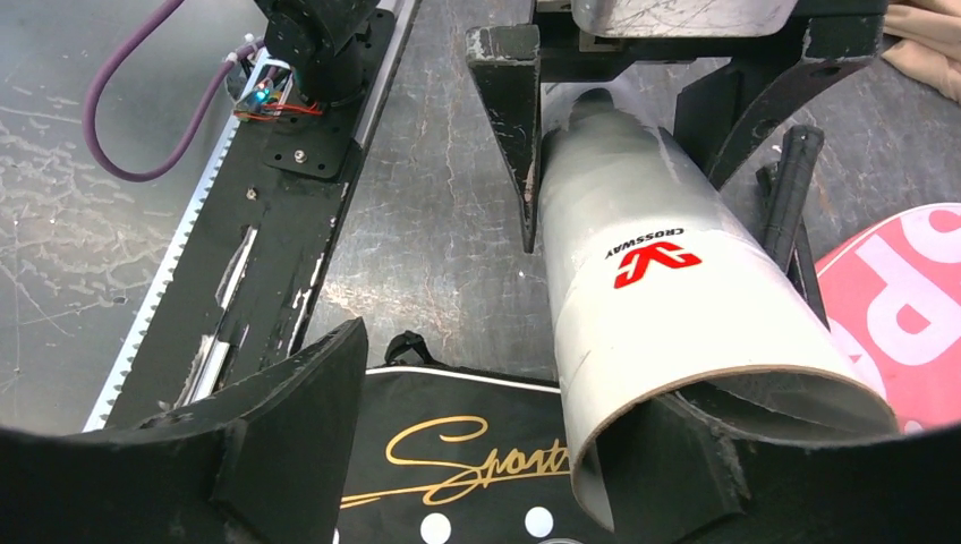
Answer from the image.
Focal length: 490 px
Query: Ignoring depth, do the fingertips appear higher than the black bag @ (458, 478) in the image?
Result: yes
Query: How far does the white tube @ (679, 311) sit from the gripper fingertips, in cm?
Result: approximately 6.8 centimetres
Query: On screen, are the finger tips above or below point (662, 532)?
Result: above
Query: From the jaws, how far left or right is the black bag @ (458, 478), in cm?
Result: 1.1 centimetres to the left
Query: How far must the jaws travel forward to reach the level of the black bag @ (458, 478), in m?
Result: approximately 0.017 metres
